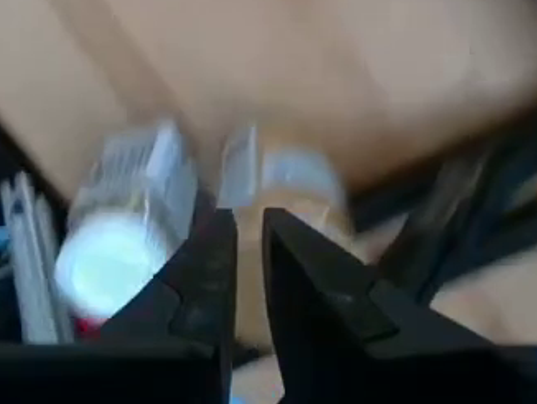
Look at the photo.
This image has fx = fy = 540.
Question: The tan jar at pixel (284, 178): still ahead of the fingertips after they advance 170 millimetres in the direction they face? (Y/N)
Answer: N

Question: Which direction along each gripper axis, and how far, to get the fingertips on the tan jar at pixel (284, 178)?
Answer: Using the gripper's own axes, the move from the fingertips to the tan jar at pixel (284, 178) is 24 millimetres to the right, 42 millimetres down and 120 millimetres forward.

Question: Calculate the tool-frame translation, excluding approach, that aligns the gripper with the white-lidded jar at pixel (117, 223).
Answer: You'd move 44 millimetres to the left and 46 millimetres down.

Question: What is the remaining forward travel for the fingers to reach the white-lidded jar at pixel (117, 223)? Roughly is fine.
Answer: The white-lidded jar at pixel (117, 223): 87 millimetres.

